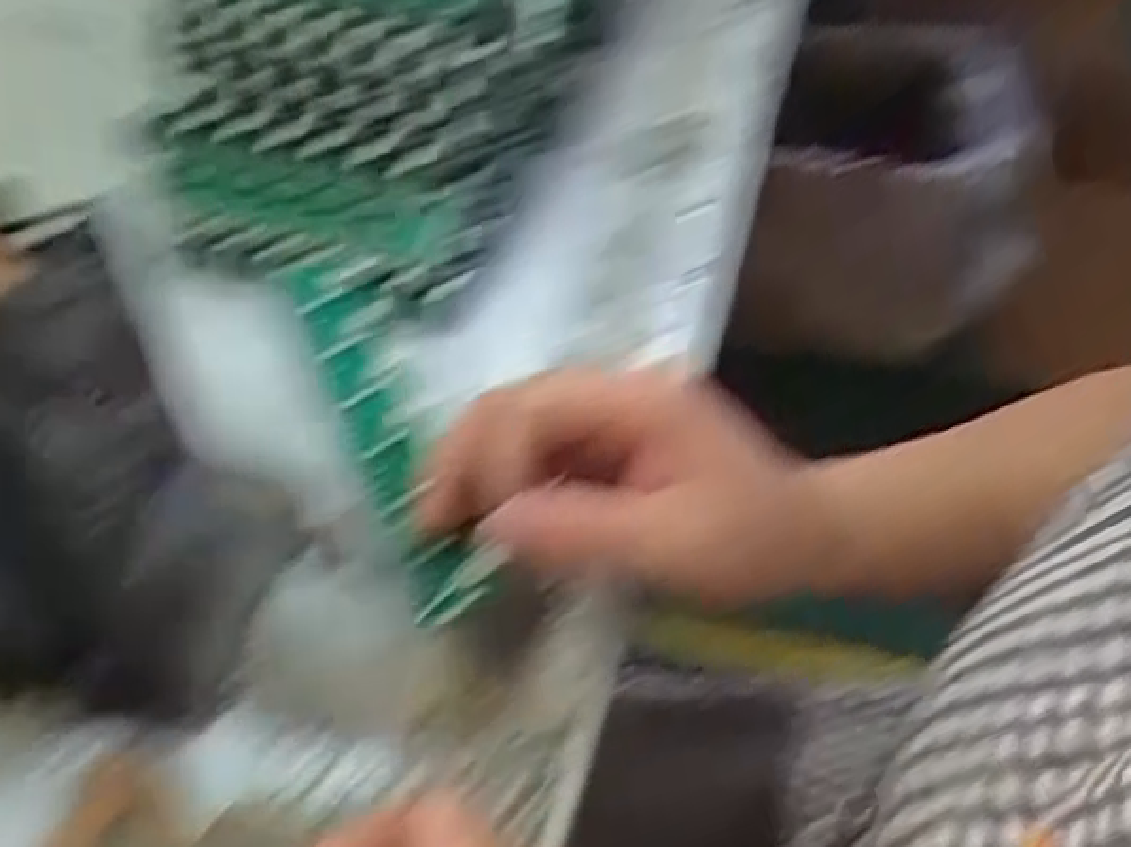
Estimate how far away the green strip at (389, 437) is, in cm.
35.5
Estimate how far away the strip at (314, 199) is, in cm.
46.4
